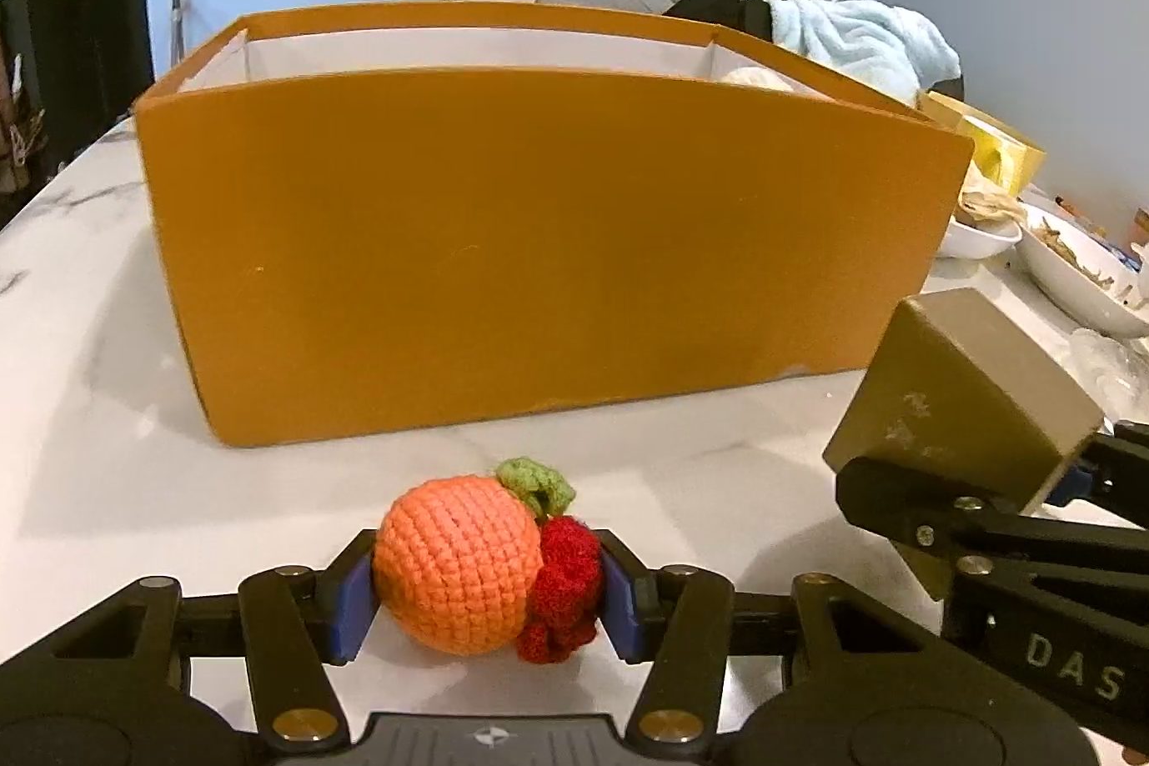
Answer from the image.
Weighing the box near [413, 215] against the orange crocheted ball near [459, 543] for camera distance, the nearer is the orange crocheted ball.
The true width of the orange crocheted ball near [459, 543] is 1.3 in.
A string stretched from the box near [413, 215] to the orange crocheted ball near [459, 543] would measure 3.4 in.
